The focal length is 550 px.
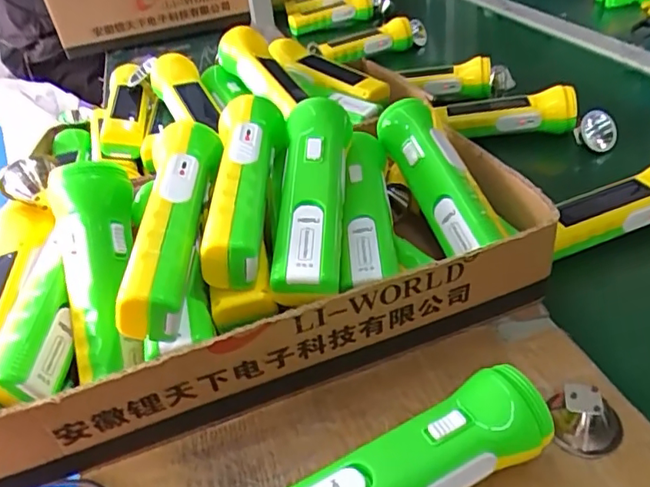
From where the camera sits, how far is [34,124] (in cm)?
137.6

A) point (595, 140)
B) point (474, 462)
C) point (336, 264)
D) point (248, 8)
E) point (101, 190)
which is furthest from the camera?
point (248, 8)

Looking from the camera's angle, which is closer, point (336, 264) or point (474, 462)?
point (474, 462)

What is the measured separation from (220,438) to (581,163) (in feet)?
1.641

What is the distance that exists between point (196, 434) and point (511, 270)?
0.782ft

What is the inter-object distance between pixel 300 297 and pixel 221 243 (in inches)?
2.28

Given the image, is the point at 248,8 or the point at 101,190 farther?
the point at 248,8

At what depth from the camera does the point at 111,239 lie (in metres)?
0.359

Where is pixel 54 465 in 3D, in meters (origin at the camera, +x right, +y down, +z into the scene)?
(-0.163, 0.134, 0.331)

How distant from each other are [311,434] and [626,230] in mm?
317

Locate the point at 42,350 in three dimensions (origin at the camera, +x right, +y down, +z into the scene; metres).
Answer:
(-0.170, 0.064, 0.329)

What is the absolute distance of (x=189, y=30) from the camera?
104.3 cm

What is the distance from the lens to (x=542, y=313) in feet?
1.349

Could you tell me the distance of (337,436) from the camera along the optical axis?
0.352m

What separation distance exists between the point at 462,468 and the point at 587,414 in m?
0.090

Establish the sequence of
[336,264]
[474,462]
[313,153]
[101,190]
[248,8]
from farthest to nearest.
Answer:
[248,8] > [313,153] > [101,190] > [336,264] > [474,462]

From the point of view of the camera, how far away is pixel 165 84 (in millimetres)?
579

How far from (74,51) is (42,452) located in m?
0.943

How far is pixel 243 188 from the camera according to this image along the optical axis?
35.6cm

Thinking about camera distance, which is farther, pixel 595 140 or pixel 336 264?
pixel 595 140

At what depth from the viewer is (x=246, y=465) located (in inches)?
13.37

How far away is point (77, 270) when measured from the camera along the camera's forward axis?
348 millimetres

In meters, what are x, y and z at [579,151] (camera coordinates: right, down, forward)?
(0.296, -0.107, 0.639)
